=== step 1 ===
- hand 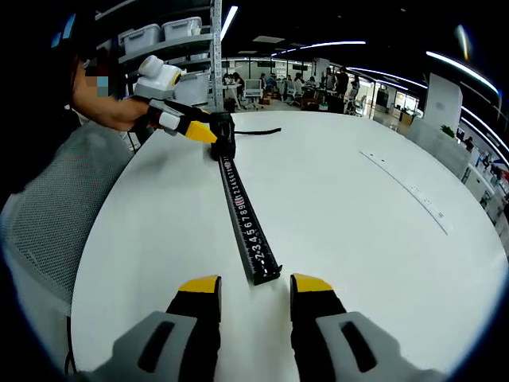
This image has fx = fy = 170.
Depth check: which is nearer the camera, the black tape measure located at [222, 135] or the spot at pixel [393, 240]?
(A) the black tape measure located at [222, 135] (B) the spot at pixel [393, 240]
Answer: B
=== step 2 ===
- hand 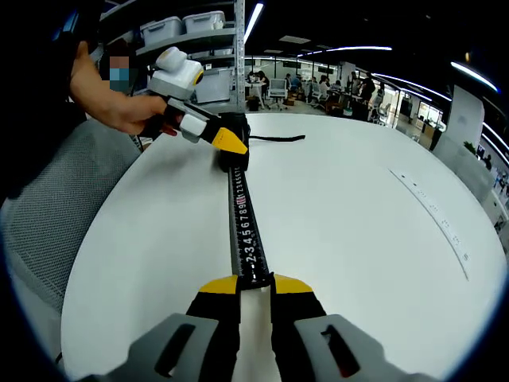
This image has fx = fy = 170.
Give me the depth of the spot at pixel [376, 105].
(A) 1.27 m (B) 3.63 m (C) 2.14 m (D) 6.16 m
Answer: B
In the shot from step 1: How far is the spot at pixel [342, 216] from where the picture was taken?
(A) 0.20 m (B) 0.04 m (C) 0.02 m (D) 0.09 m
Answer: A
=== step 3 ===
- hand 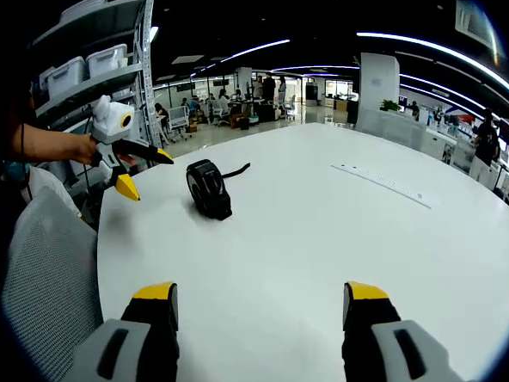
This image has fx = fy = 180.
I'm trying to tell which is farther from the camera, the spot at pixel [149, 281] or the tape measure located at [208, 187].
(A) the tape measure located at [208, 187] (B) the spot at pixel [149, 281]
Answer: A
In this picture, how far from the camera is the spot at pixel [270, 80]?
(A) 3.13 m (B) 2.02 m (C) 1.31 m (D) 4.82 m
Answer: D
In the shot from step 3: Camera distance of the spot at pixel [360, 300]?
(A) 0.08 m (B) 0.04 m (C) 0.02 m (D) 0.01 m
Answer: A
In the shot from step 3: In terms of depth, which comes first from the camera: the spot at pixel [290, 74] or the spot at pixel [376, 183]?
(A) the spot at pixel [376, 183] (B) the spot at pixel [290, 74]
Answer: A
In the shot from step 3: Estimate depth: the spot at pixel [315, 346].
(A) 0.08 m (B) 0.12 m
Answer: B
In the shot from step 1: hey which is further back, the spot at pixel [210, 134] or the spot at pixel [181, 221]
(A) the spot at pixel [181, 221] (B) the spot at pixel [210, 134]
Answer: B
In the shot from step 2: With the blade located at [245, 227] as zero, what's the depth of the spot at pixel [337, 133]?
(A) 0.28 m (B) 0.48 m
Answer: A
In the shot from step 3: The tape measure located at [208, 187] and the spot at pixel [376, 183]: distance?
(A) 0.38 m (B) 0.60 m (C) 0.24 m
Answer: A
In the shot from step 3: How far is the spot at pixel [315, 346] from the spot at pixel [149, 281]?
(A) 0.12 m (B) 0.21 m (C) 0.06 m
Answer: B
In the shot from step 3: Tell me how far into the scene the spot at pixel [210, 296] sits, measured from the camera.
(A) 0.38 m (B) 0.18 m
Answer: B
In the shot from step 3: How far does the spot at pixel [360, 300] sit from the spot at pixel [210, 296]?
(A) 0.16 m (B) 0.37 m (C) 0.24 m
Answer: A
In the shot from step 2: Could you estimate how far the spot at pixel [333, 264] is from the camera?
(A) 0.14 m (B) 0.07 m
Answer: A
